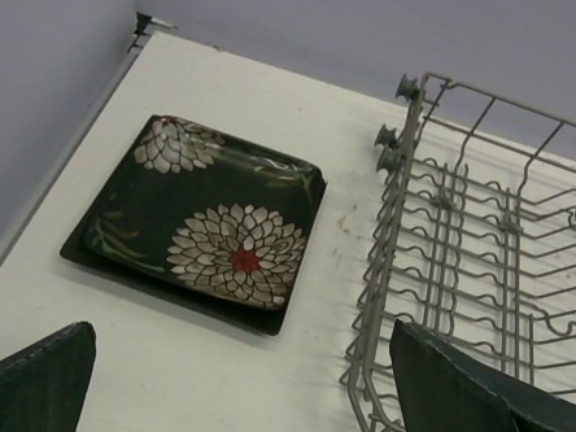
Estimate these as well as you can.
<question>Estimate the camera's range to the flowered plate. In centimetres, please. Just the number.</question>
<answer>49.9</answer>
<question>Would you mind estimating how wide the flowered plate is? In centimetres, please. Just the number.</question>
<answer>19.9</answer>
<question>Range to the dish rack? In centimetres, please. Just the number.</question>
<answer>57.1</answer>
